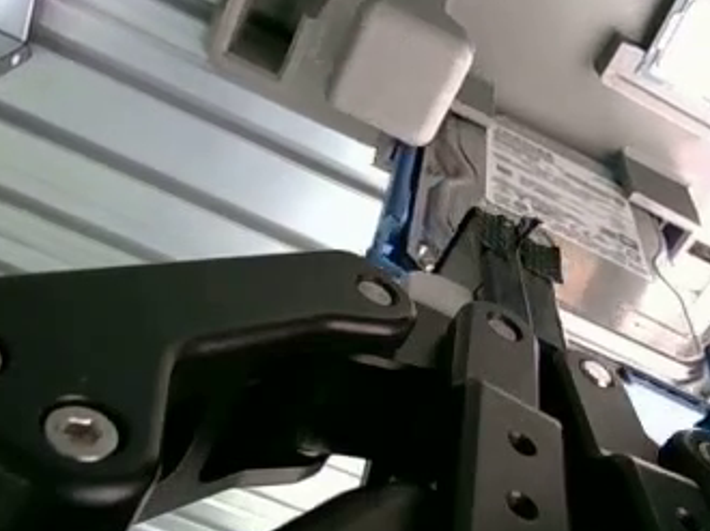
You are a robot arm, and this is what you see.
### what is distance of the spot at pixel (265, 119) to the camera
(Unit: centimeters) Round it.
37 cm

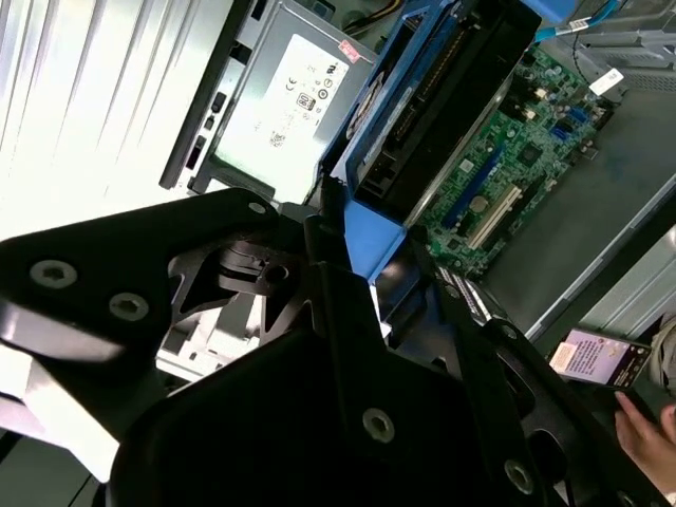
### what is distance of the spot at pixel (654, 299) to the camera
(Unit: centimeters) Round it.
56 cm

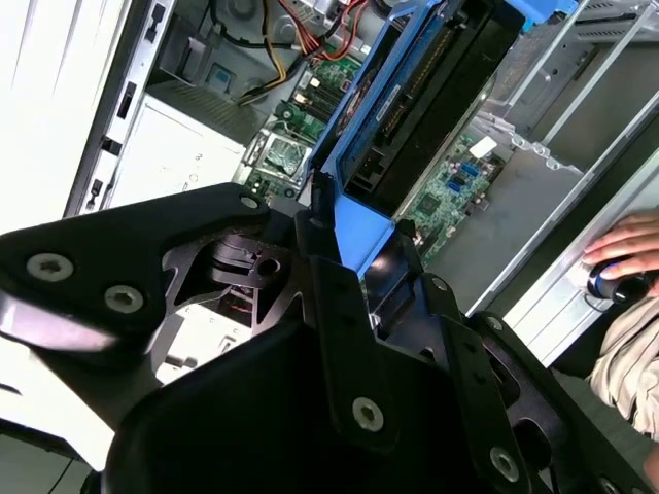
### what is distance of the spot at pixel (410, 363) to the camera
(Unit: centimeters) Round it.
9 cm

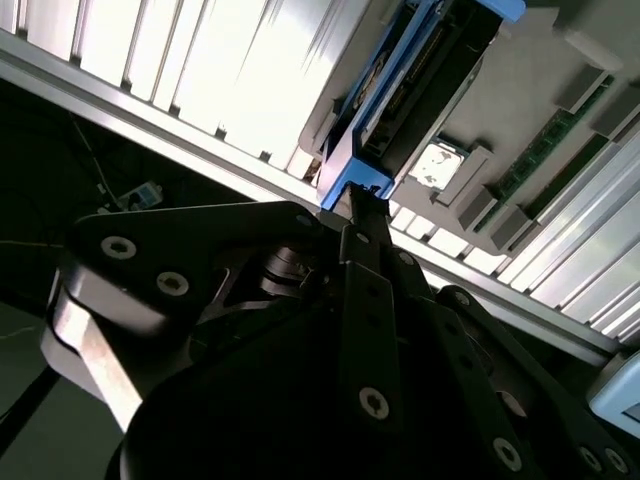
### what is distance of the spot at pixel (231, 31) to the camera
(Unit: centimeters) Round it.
28 cm

